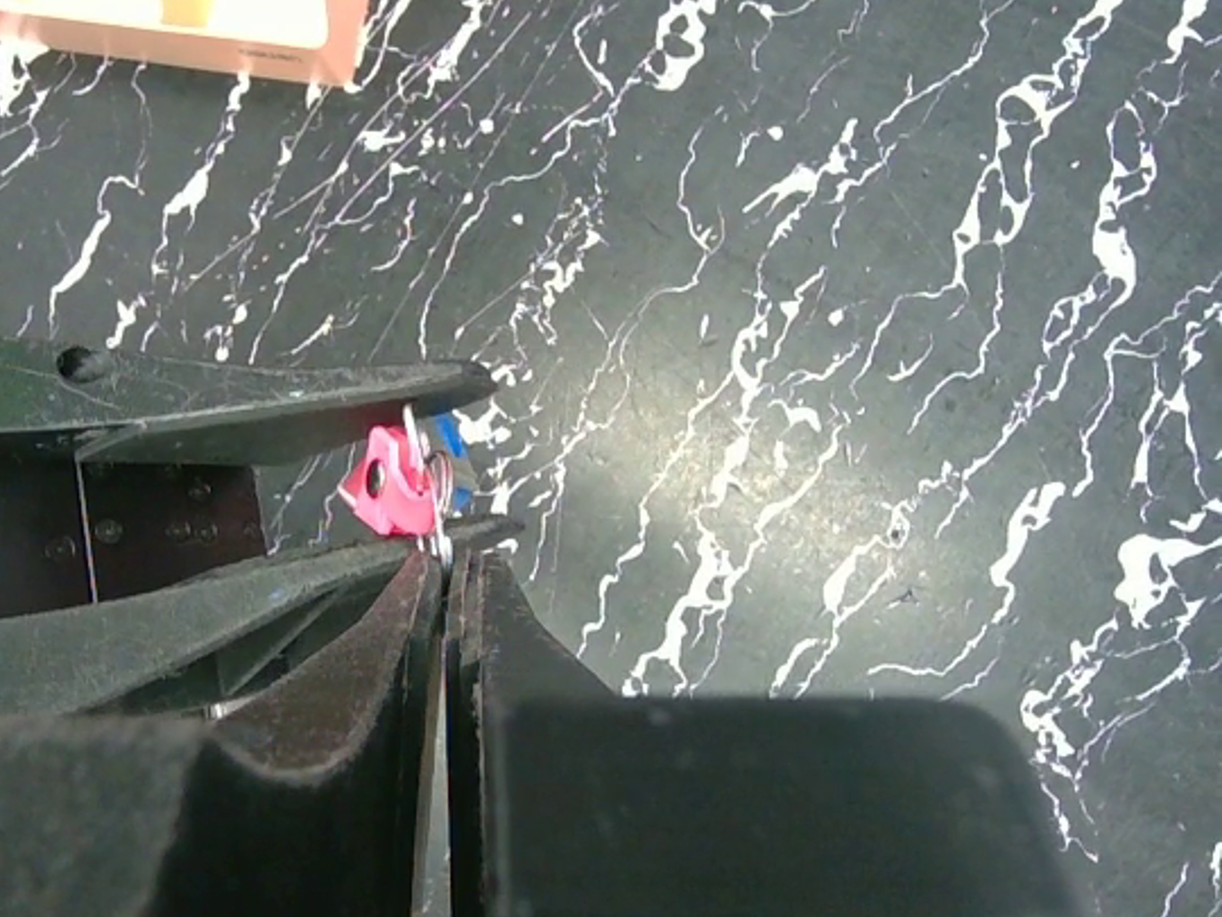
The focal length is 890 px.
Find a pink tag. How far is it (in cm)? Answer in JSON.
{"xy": [390, 485], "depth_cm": 17.9}
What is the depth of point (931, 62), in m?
0.40
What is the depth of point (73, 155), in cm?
46.2
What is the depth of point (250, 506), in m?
0.23
